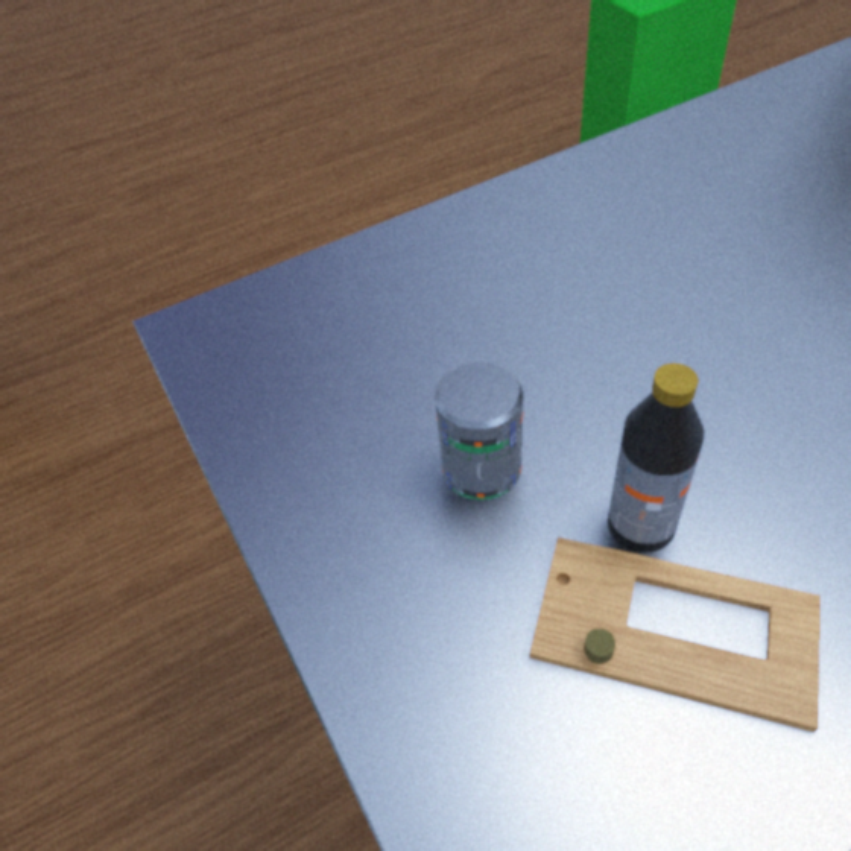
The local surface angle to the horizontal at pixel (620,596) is 0 degrees.
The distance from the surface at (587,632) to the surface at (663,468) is 14.5 cm.
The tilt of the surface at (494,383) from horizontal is 0 degrees.
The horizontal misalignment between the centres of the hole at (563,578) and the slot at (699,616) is 10.9 cm.
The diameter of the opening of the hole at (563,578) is 1.2 cm.
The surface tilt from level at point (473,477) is 90 degrees.
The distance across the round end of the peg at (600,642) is 2.3 cm.
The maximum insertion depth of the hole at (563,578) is 0.8 cm.
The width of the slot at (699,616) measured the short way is 4.5 cm.
